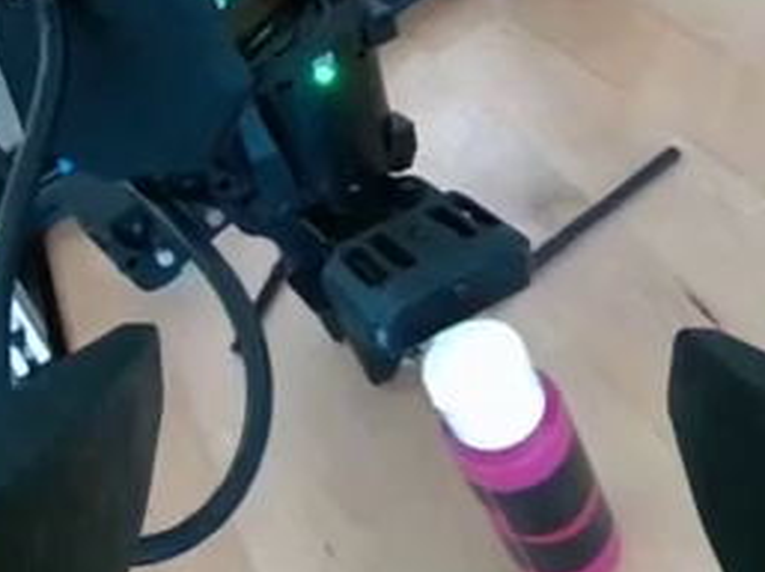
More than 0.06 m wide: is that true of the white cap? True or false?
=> false
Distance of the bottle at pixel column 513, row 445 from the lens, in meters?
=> about 0.246 m
